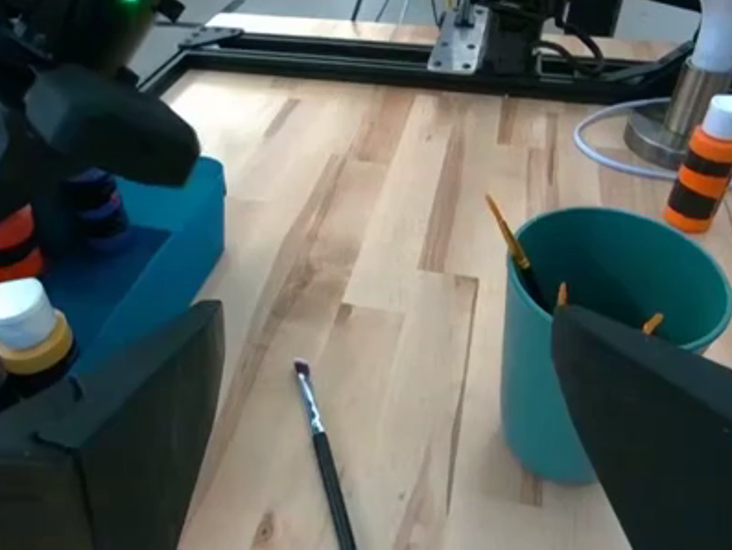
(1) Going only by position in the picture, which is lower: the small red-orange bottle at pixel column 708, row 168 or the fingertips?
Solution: the fingertips
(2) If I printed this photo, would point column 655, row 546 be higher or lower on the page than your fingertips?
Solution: lower
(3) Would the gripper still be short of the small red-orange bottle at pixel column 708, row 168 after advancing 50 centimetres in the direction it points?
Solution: no
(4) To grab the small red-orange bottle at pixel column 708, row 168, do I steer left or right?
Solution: right
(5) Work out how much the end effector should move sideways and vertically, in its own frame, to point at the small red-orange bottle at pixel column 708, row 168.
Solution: right: 25.1 centimetres, down: 5.0 centimetres
